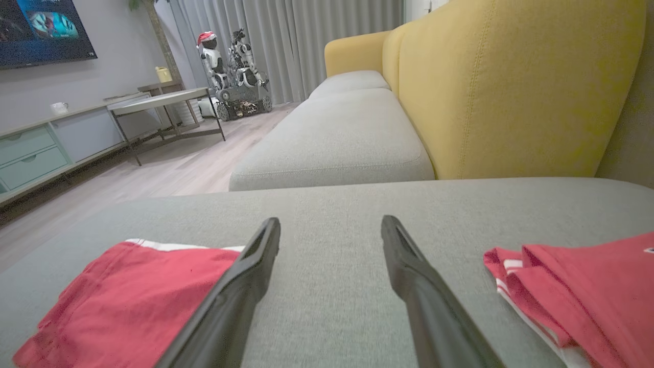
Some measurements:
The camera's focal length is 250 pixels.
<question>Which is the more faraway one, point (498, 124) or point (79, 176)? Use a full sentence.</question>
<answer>Of the pair point (498, 124) and point (79, 176), the one farther out is point (79, 176).</answer>
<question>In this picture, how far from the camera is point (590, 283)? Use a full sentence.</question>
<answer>In this image, the depth of point (590, 283) is roughly 169 millimeters.</answer>
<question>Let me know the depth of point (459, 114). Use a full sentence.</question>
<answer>Point (459, 114) is at a depth of 517 millimeters.</answer>
